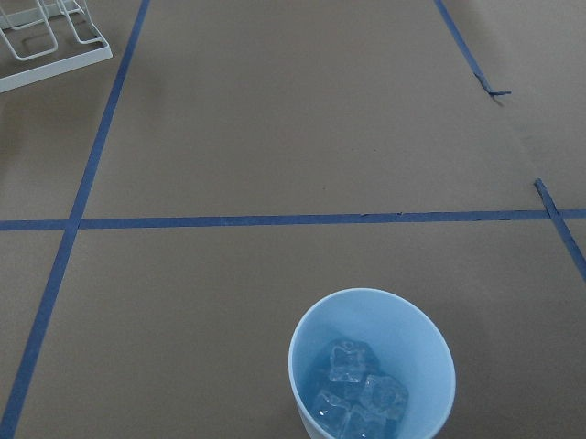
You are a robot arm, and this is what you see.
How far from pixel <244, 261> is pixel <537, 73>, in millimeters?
roughly 414 mm
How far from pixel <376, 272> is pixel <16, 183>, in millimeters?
roughly 312 mm
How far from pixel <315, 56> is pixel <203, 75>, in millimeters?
roughly 132 mm
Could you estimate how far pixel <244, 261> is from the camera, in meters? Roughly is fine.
About 0.32 m.
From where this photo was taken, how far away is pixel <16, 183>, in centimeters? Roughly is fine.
About 36 cm.
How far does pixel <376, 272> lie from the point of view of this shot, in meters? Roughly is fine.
It's roughly 0.32 m from the lens.
